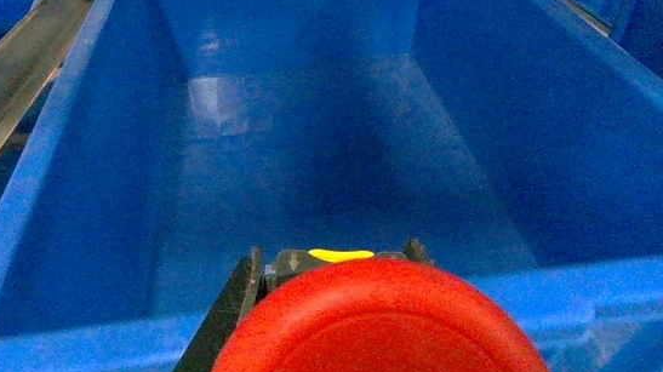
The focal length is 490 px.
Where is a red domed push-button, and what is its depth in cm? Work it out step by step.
Position in the image: (384, 354)
Opposite edges: (221, 352), (538, 352)
Apparent size = 538 - 221 = 317 px
Physical size ≈ 4.0 cm
Distance from the camera = focal length × physical size / apparent size = 490 × 4.0 / 317 = 6.2 cm
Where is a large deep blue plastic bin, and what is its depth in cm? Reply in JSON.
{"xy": [45, 227], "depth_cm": 23.8}
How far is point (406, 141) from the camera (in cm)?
51.4
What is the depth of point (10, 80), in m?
0.686
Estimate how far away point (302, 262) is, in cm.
9.4
